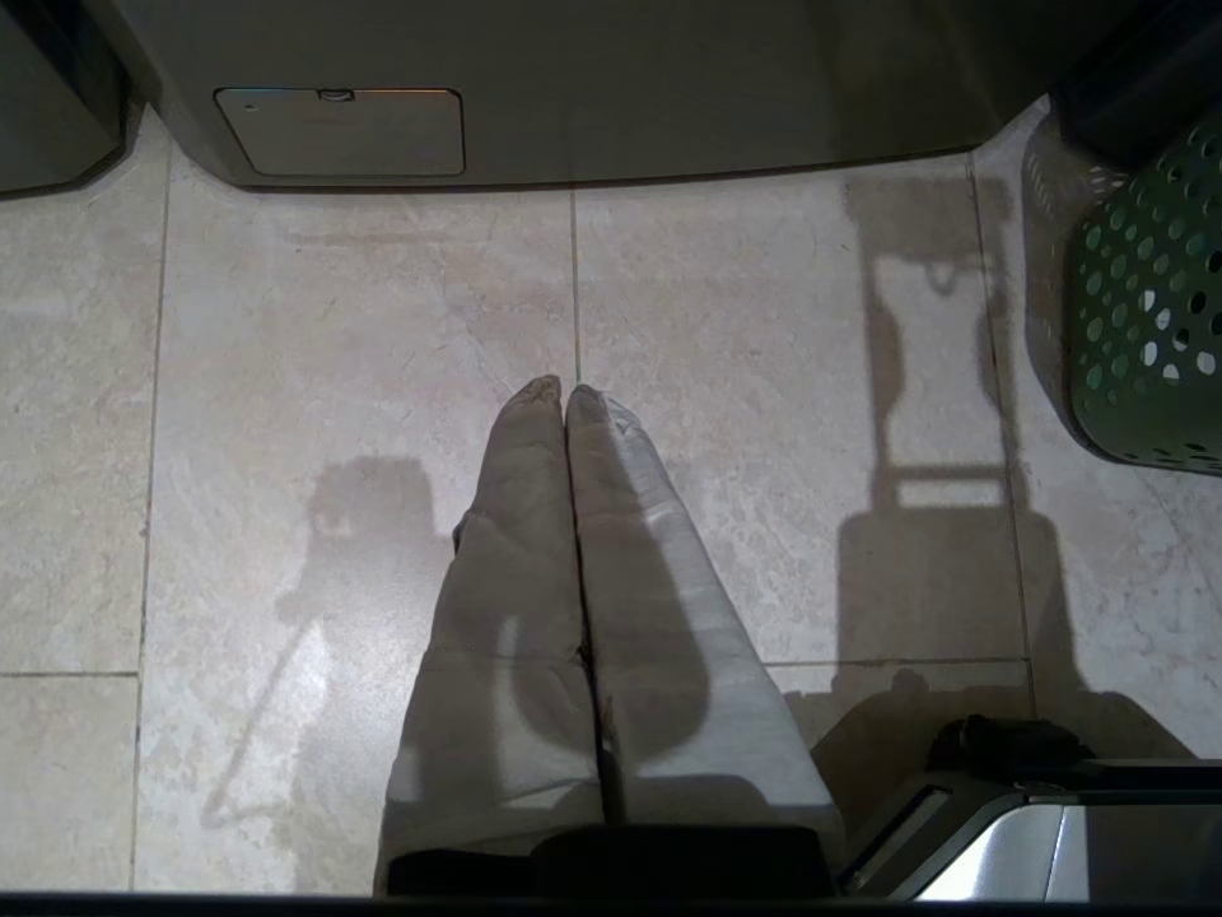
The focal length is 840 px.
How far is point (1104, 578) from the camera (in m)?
0.626
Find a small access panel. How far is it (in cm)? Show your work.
Position in the image: (339, 129)
Opposite edges: (233, 132), (462, 134)
Apparent size = sqrt((462 - 233)^2 + (134 - 132)^2) = 229 px
Real size ≈ 15.9 cm
Distance from the camera = focal length * real size / apparent size = 840 * 15.9 / 229 = 58.3 cm
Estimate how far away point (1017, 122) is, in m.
0.689
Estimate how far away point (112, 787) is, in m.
0.592
